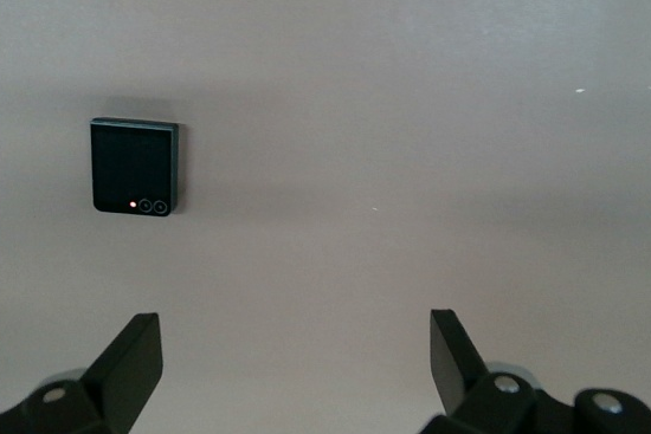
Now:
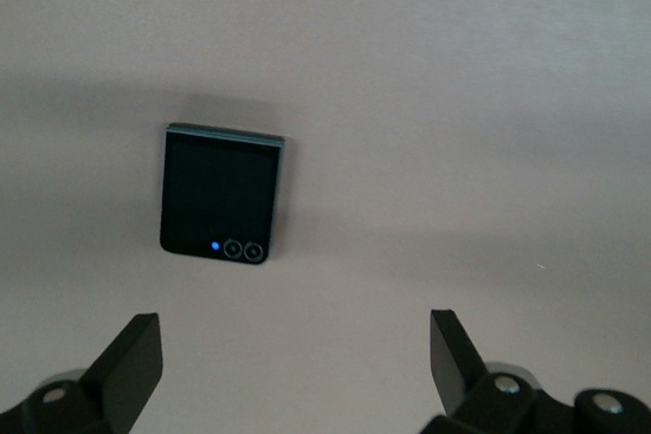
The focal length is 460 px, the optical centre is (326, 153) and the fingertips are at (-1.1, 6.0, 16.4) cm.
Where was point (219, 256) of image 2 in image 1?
[136, 211]
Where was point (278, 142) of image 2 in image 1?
[171, 127]
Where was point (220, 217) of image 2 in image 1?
[135, 183]
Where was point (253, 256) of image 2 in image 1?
[160, 210]
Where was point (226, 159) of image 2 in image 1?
[134, 141]
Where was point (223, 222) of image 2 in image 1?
[137, 187]
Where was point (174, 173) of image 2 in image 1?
[98, 153]
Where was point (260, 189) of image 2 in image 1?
[161, 162]
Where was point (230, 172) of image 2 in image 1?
[138, 150]
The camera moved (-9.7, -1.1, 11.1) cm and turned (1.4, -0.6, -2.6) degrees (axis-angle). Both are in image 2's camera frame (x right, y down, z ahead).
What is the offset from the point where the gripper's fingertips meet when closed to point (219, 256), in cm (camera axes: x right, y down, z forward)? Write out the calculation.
In image 1: (136, 211)
Lens distortion: small
With the camera's turn undone = (136, 211) rotated by (-1.4, 0.6, 2.6) degrees = (138, 214)
Parallax in x = 138 - 219 = -81 px
Pixels from centre = 138 - 326 = -188 px
Depth = (focal length * move right - pixels from centre * move ahead) / parallax = (460 * (-9.7) - (-188) * 11.1) / (-81) = (-4462 - (-2086.8)) / (-81) = -2375.2 / (-81) = 29.3 cm
Right of the camera = (x - centre x) * depth / focal length = (219 - 326) * 29.3 / 460 = -6.8 cm
Down from the camera = (y - centre y) * depth / focal length = (256 - 153) * 29.3 / 460 = 6.6 cm
From the fingertips = (right, down, depth) - fingertips = (-6.8, 6.6, 29.3) - (-1.1, 6.0, 16.4) = (-5.7, 0.6, 12.9) cm
Is that point where the fingertips would close? no
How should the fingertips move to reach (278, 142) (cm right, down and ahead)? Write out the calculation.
In image 1: (171, 127)
Lens distortion: small
With the camera's turn undone = (171, 127) rotated by (-1.4, 0.6, 2.6) degrees = (178, 131)
Parallax in x = 178 - 278 = -100 px
Pixels from centre = 178 - 326 = -148 px
Depth = (focal length * move right - pixels from centre * move ahead) / parallax = (460 * (-9.7) - (-148) * 11.1) / (-100) = (-4462 - (-1642.8)) / (-100) = -2819.2 / (-100) = 28.2 cm
Right of the camera = (x - centre x) * depth / focal length = (278 - 326) * 28.2 / 460 = -2.9 cm
Down from the camera = (y - centre y) * depth / focal length = (142 - 153) * 28.2 / 460 = -0.7 cm
From the fingertips = (right, down, depth) - fingertips = (-2.9, -0.7, 28.2) - (-1.1, 6.0, 16.4) = (-1.8, -6.7, 11.8) cm
Is that point where the fingertips would close? no
